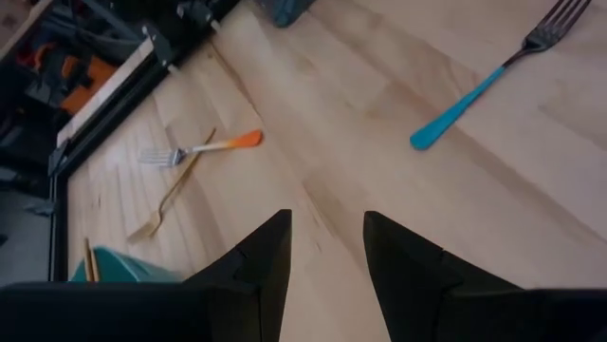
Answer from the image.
Prompt: Would choosing the handle near (x=427, y=136) be an error if the request was for whichever of the handle near (x=427, y=136) and the blue-handled fork near (x=553, y=28) is further left in the image?
Response: no

Prompt: Gripper yanks the blue-handled fork near (x=553, y=28) sideways, camera view: which way does it go, right or left?
Response: left

